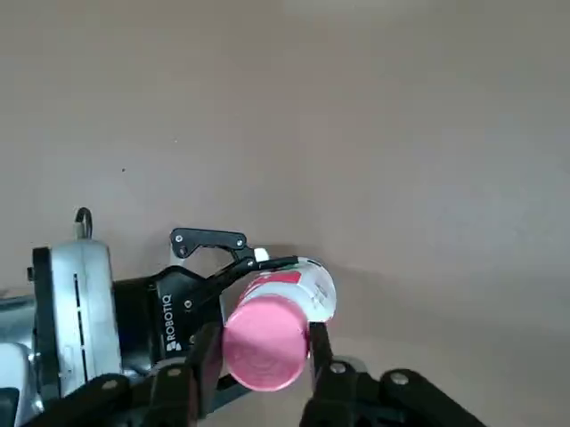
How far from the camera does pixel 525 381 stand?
1.036ft

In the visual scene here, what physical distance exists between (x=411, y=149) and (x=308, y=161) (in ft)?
0.337

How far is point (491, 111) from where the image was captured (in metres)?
0.333

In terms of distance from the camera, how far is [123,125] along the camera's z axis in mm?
381

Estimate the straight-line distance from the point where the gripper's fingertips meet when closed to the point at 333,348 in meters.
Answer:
0.206

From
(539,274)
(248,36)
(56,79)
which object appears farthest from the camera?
(56,79)

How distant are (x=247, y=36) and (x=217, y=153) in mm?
131

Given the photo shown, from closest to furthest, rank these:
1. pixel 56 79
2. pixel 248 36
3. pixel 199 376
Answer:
pixel 199 376 < pixel 248 36 < pixel 56 79

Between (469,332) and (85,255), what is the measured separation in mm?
327

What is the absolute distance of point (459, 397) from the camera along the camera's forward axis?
32.2 centimetres

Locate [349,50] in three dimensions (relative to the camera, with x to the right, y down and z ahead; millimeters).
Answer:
(65, -170, 354)

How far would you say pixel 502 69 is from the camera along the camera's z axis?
33.4 centimetres

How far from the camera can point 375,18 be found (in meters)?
0.352

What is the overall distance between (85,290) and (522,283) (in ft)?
1.166

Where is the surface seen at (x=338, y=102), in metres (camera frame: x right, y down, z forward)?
(0.054, -0.115, 0.352)

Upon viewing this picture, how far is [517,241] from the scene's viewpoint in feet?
1.061

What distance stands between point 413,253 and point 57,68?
0.445m

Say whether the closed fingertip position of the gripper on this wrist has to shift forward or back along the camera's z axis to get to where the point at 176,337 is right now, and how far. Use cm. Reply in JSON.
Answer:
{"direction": "forward", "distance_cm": 9.0}

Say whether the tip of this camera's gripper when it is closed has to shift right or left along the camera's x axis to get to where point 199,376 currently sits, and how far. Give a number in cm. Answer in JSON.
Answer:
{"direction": "left", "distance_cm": 2.0}

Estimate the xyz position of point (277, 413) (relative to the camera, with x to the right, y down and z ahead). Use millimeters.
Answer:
(-9, 198, 342)

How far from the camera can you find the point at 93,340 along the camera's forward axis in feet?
0.534

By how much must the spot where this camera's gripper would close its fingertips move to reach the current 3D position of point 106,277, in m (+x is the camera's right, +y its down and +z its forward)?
(-0.083, -0.023, 0.018)

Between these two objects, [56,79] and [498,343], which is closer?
[498,343]

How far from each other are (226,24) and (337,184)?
0.700 ft

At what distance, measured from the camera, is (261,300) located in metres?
0.154

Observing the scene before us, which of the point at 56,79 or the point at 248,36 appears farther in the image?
the point at 56,79

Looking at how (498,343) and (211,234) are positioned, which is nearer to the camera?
(211,234)
